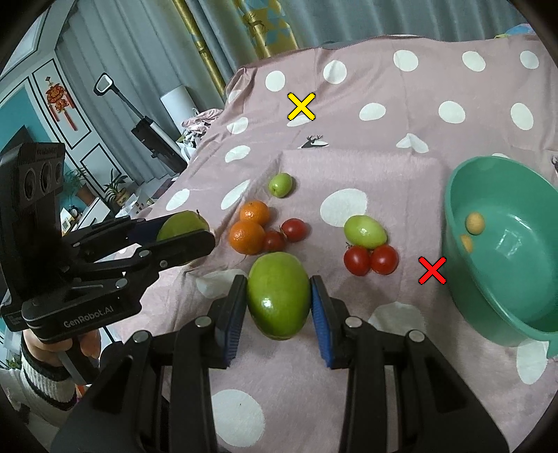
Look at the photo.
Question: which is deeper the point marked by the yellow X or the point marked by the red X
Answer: point marked by the yellow X

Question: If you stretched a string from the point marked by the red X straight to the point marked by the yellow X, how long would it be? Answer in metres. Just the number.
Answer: 0.561

